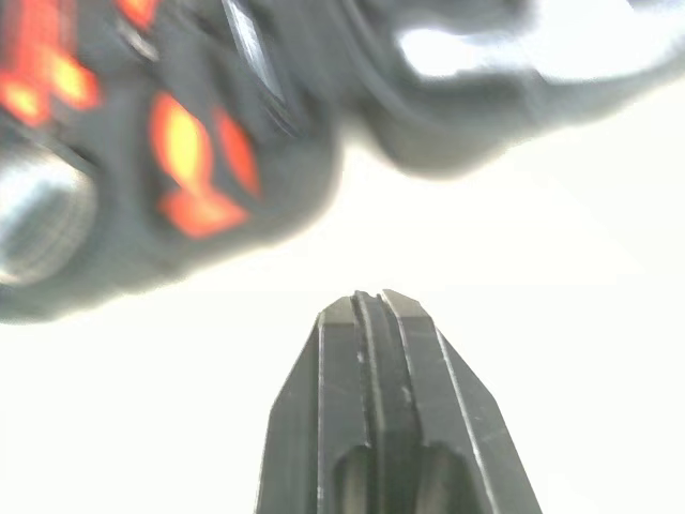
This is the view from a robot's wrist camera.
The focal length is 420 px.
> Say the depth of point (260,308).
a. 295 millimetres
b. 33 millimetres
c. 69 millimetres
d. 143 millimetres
d.
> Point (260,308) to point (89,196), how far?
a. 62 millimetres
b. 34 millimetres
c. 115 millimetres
a.
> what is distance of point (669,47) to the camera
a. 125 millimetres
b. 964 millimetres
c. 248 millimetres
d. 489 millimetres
a.
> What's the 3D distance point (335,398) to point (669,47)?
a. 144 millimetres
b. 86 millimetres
a.
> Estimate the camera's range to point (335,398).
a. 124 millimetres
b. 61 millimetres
b.
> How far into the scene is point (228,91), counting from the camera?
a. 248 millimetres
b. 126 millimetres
b.
